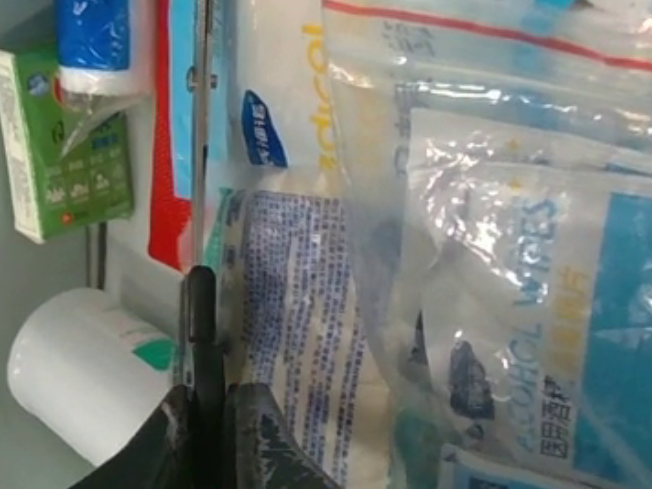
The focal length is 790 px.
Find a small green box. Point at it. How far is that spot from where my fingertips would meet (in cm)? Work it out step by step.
Where the fingertips would meet: at (224, 401), depth: about 14.8 cm
Small green box: at (68, 191), depth: about 23.8 cm
Forward = object depth - fingertip depth = 23.8 - 14.8 = 9.0 cm
Right of the fingertips: about -5.2 cm
Down from the fingertips: about -4.8 cm
Straight-line distance = sqrt(forward^2 + right^2 + down^2) = sqrt(9.0^2 + (-5.2)^2 + (-4.8)^2) = 11.4 cm
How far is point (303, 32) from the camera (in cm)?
14.7
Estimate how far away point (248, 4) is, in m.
0.164
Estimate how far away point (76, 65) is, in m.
0.210
